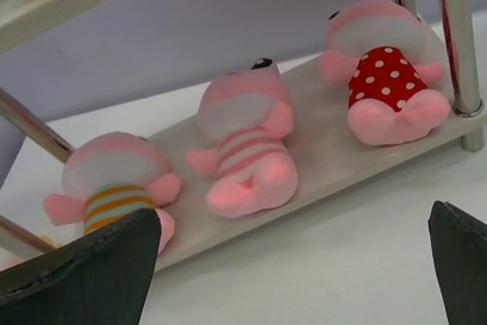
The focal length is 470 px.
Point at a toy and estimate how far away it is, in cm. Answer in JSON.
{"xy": [382, 52], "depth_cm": 46.7}
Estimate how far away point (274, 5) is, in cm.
66.0
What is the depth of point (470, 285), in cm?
11.2
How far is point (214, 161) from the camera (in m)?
0.495
